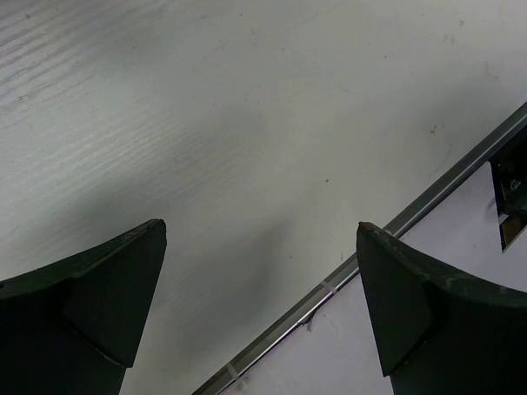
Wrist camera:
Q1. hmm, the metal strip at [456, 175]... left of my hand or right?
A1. right

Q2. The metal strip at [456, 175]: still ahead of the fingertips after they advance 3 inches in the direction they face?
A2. yes

